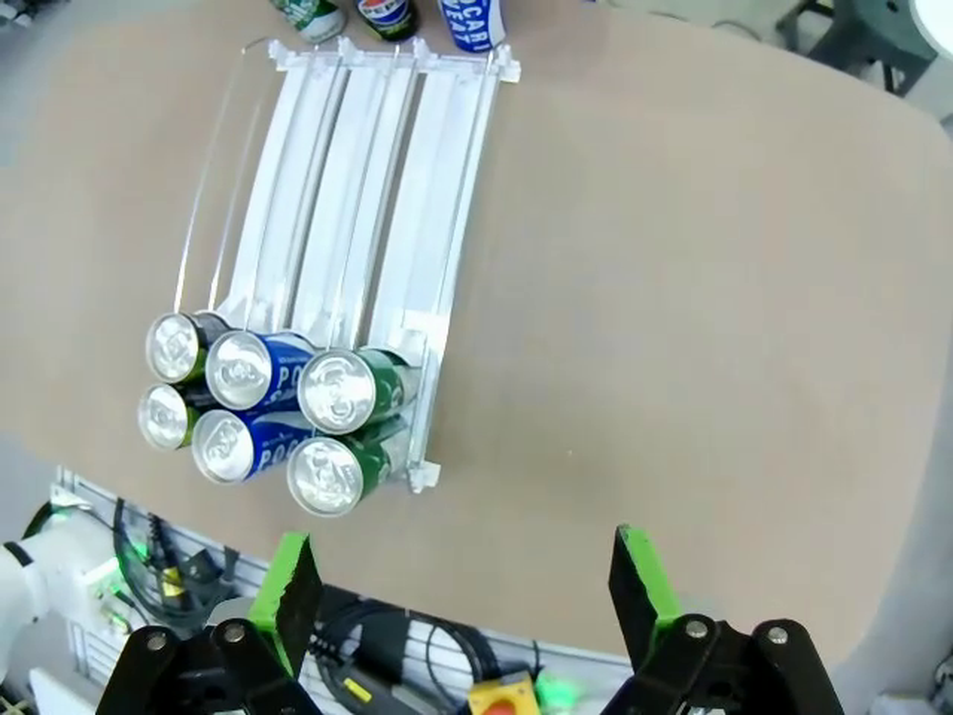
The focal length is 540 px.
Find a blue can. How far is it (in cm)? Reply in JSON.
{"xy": [474, 21], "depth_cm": 38.2}
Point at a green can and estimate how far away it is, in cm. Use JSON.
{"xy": [352, 391], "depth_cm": 31.9}
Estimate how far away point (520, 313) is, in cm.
44.4
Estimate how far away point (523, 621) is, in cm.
45.7
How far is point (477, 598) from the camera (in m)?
0.461
